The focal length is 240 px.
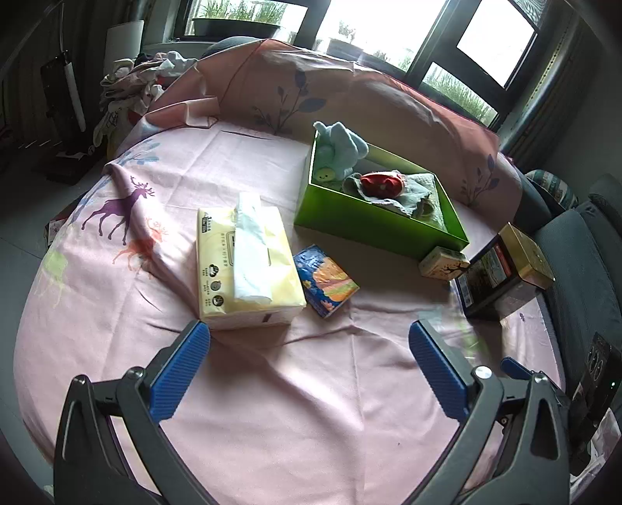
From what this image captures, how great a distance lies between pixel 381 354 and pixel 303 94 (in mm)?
533

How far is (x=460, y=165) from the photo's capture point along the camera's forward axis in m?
0.554

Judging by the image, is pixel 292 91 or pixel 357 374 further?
pixel 292 91

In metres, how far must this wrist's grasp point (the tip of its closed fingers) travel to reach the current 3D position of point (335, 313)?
0.132

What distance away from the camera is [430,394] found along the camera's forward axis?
0.221 metres

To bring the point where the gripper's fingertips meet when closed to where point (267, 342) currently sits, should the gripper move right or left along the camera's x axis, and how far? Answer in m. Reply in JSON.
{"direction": "left", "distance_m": 0.042}

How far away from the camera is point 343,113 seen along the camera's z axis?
48.9 cm

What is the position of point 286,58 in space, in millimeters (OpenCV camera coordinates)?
(-61, -460, 418)

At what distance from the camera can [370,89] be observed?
46.5 cm

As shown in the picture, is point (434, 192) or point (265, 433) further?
point (434, 192)

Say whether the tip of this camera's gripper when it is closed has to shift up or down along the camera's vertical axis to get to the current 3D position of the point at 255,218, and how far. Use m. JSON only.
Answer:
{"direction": "up", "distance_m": 0.068}

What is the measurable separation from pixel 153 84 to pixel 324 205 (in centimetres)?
49.2

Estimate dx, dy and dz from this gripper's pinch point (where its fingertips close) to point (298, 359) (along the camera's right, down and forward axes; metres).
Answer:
(-0.013, 0.067, 0.083)

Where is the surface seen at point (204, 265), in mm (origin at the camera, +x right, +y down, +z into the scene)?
(-91, 9, 187)

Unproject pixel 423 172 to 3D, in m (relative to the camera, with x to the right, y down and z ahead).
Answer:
(0.235, -0.171, 0.441)

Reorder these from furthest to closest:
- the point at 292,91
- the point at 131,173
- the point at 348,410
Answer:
1. the point at 292,91
2. the point at 131,173
3. the point at 348,410

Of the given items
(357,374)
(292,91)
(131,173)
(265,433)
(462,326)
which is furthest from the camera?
(292,91)

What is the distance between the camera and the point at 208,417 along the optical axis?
15.1 cm

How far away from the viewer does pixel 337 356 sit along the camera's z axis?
22.7cm

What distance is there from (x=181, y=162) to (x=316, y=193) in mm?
229

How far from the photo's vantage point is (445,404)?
6.6 centimetres

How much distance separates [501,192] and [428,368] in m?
0.797

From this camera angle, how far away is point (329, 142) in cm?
34.6

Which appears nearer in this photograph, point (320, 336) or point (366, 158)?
point (320, 336)

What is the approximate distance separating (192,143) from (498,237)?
0.537m

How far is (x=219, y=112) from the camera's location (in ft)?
1.500

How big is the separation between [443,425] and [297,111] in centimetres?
63.9
